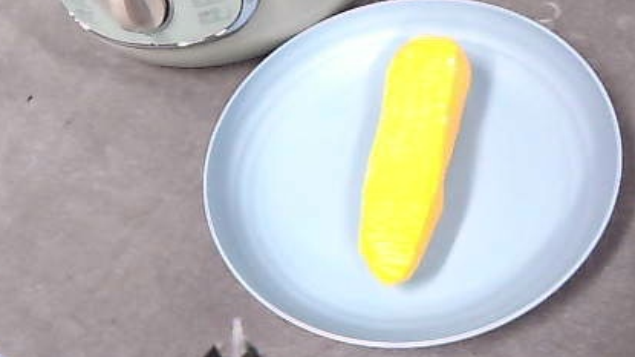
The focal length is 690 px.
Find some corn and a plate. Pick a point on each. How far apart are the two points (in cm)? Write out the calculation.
Corn: at (427, 83), depth ≈ 33.9 cm
Plate: at (533, 180), depth ≈ 33.9 cm
Gap in the image plane ≈ 7.0 cm
Depth gap = 33.9 - 33.9 = 0.0 cm
Distance = sqrt(gap in the image plane^2 + depth gap^2) = sqrt(7.0^2 + 0.0^2) = 7.0 cm
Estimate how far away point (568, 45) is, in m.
0.37
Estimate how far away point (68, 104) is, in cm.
46.4
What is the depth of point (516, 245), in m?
0.33
